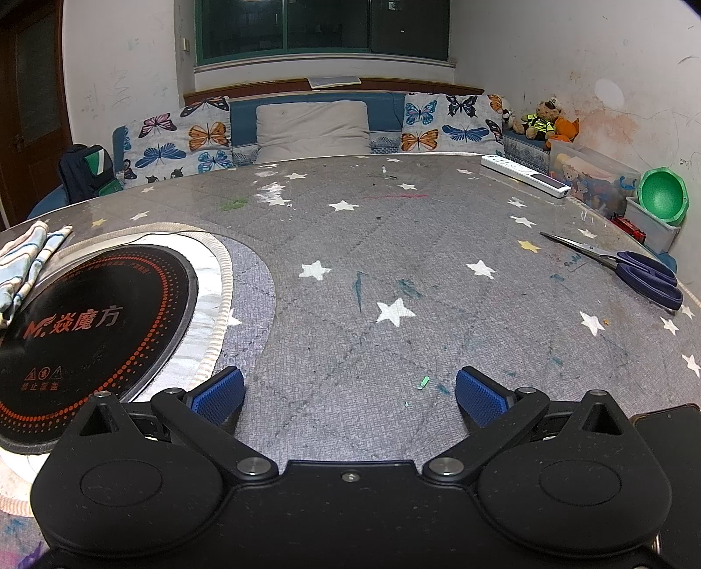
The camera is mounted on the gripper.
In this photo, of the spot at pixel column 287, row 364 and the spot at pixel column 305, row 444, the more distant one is the spot at pixel column 287, row 364.
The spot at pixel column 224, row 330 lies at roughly 0.20 meters from the camera.
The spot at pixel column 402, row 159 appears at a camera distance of 0.50 meters.
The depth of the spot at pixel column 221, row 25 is 1.70 meters.
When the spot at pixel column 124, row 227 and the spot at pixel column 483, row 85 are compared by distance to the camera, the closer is the spot at pixel column 124, row 227.
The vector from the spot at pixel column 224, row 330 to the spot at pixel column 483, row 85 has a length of 2.65 meters.
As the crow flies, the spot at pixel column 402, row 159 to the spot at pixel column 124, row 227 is 0.42 meters.
